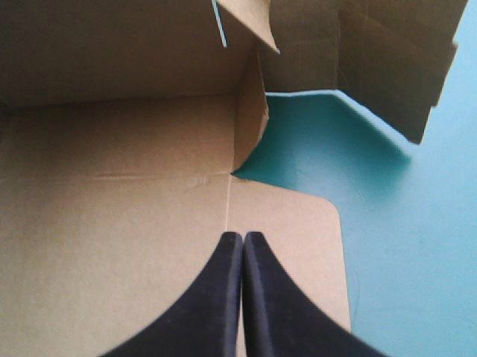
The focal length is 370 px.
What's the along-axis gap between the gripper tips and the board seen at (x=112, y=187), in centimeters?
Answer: 22.2 cm
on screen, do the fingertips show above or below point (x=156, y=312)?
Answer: Above
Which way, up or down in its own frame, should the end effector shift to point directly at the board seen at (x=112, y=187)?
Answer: Down
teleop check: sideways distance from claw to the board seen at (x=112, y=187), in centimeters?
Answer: Left 12.3 cm
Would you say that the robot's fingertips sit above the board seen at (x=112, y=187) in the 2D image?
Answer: No
